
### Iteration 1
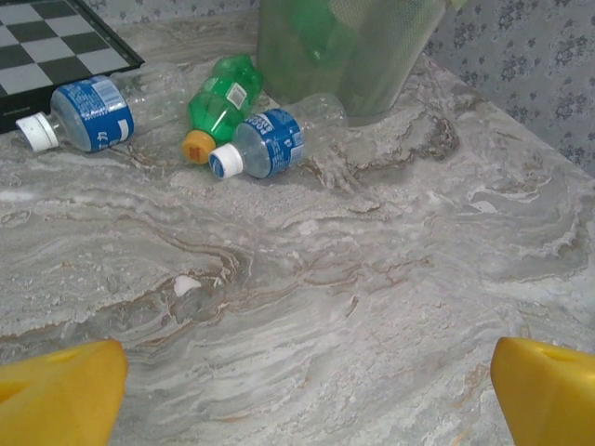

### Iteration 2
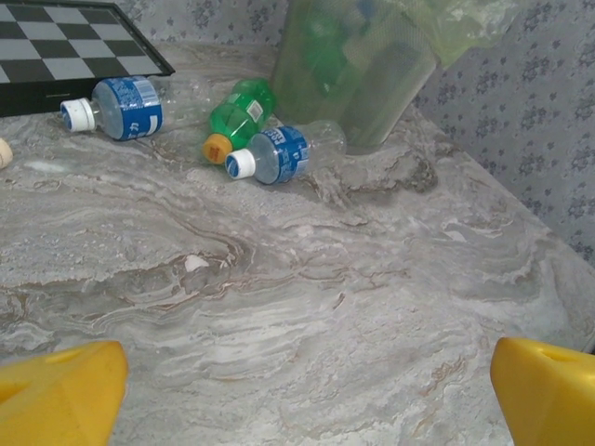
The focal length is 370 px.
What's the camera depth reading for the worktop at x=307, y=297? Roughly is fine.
363 mm
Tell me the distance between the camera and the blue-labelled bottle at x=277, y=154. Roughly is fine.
406 mm
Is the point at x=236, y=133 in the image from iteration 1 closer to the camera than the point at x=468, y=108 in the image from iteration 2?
Yes
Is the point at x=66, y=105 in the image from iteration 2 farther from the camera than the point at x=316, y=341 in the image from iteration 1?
Yes
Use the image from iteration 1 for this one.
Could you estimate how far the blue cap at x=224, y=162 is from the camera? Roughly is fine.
345 mm
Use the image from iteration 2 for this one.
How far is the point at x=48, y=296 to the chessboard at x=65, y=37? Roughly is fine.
333 mm
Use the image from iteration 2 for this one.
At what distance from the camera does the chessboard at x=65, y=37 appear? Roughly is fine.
436 mm
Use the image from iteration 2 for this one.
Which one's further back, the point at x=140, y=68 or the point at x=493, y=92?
The point at x=493, y=92
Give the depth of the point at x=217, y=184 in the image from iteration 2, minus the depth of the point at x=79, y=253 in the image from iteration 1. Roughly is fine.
115 mm
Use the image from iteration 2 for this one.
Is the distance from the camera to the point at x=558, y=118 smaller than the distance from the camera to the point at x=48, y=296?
No
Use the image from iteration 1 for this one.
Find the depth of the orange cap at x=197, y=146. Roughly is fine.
352 mm
